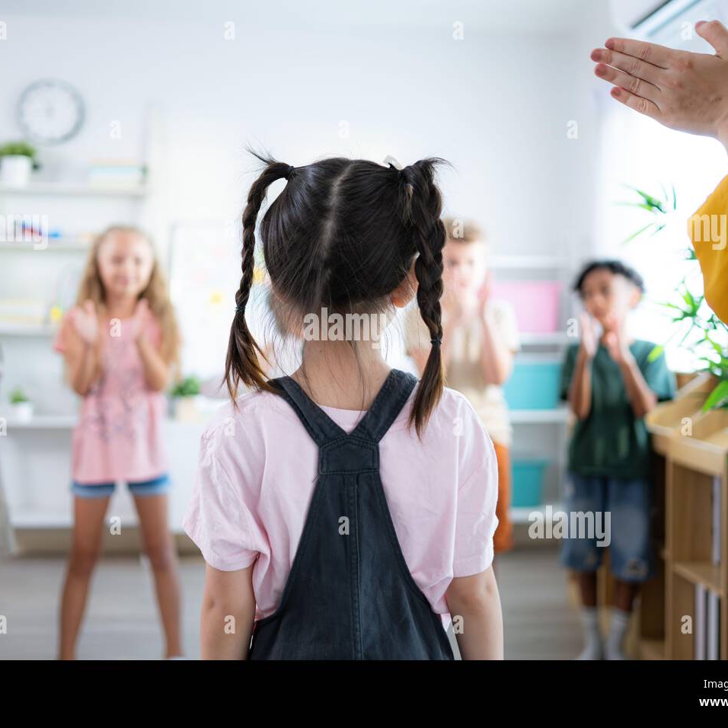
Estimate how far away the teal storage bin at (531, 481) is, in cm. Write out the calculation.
Opposite edges: (528, 460), (528, 507)
True size ≈ 23.1 cm
Size in the image = 507 - 460 = 47 px
Focal length ≈ 780 px
Distance from the camera = focal length · true size / size in the image = 780 · 23.1 / 47 = 383.4 cm
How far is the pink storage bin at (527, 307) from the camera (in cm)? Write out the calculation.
Opposite edges: (493, 292), (561, 292)
True size ≈ 34.2 cm
Size in the image = 561 - 493 = 68 px
Distance from the camera = focal length · true size / size in the image = 780 · 34.2 / 68 = 392.3 cm
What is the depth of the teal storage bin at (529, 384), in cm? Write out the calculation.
Opposite edges: (504, 385), (560, 385)
True size ≈ 28.3 cm
Size in the image = 560 - 504 = 56 px
Distance from the camera = focal length · true size / size in the image = 780 · 28.3 / 56 = 394.2 cm
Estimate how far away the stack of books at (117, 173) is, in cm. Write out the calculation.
Opposite edges: (87, 173), (147, 177)
True size ≈ 29.8 cm
Size in the image = √((147 - 87)² + (177 - 173)²) = 60 px
Distance from the camera = focal length · true size / size in the image = 780 · 29.8 / 60 = 387.4 cm
